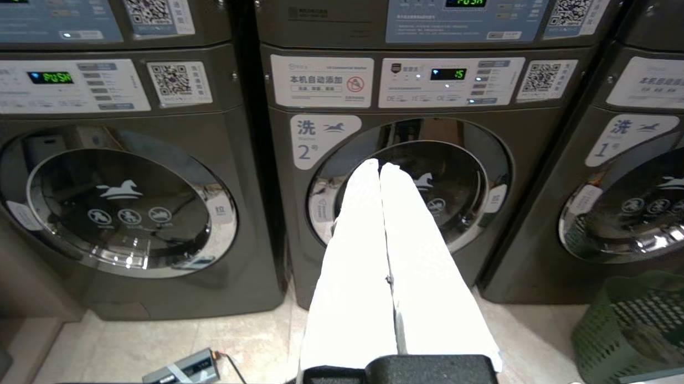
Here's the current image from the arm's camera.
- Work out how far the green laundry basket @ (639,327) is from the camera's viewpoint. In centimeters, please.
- 122.1 cm
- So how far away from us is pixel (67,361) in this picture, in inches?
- 47.6 in
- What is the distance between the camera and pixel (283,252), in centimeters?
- 119.5 cm
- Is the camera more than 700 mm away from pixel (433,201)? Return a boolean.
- true
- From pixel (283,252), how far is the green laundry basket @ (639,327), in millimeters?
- 1248 mm
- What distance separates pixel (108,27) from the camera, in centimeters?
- 60.5 cm
